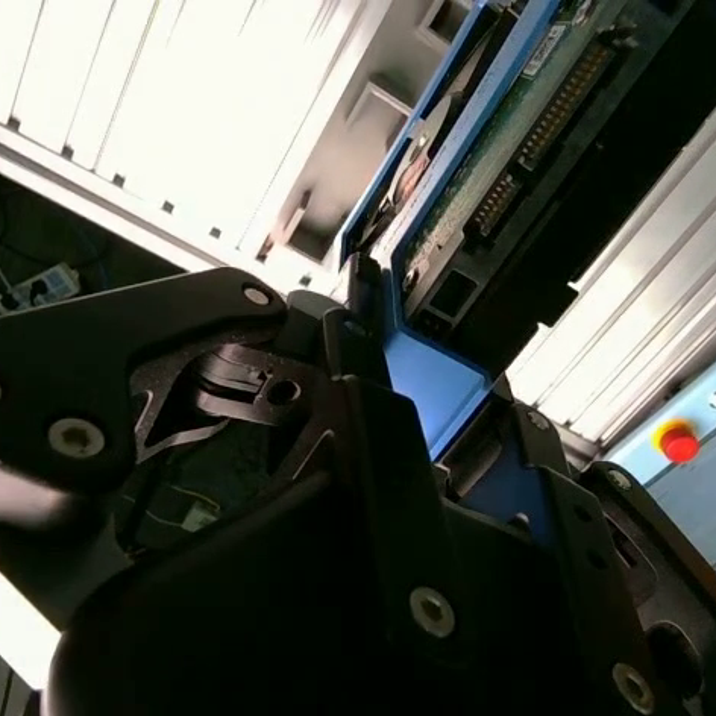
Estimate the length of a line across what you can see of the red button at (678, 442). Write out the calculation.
True size ≈ 3.1 cm
Endpoints: (667, 431), (693, 458)
Size in the image = √((693 - 667)² + (458 - 431)²) = 37 px
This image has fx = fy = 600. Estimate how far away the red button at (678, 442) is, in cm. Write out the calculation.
Distance = focal length · true size / size in the image = 600 · 3.1 / 37 = 50.3 cm
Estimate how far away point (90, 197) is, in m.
0.459
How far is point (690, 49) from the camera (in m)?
0.104
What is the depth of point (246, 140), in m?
0.437
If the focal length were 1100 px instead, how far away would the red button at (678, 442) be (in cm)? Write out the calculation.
Distance = focal length · true size / size in the image = 1100 · 3.1 / 37 = 92.2 cm
